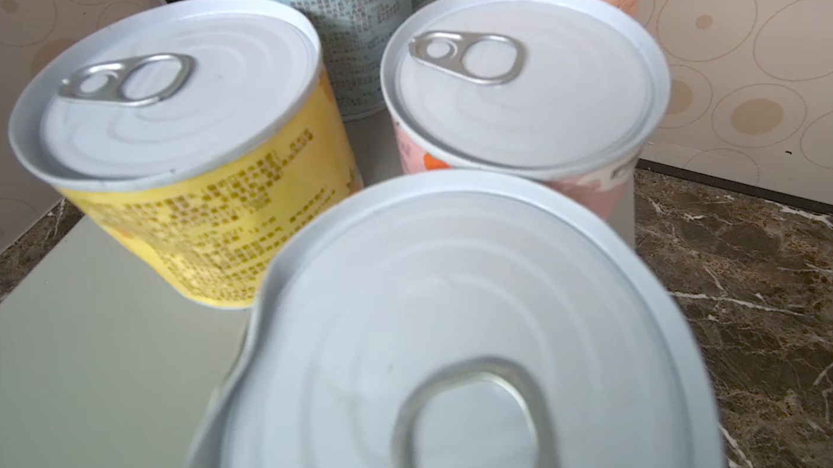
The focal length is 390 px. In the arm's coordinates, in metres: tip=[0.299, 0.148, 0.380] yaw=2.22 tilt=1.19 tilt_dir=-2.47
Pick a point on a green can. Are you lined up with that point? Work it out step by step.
Green can: at (449, 343)
Going straight down, the gripper lands at: (459, 401)
Gap right in the image: about 0.000 m
Gap up in the image: about -0.002 m
Image right, in the arm's axes = (cos(yaw), sin(yaw)) = (cos(2.22), sin(2.22)) = (-0.605, 0.797)
Image up, in the arm's axes = (-sin(yaw), cos(yaw)) = (-0.797, -0.605)
Move = gap right * image right + gap up * image up = 0.000 * (-0.605, 0.797) + (-0.002) * (-0.797, -0.605) = (0.002, 0.001) m
Target = tip + move = (0.299, 0.148) + (0.002, 0.001) = (0.301, 0.149) m
Length of the move = sqrt(0.002^2 + 0.001^2) = 0.002 m
Lined up (within 0.02 m)? 0.002 < 0.02, so yes
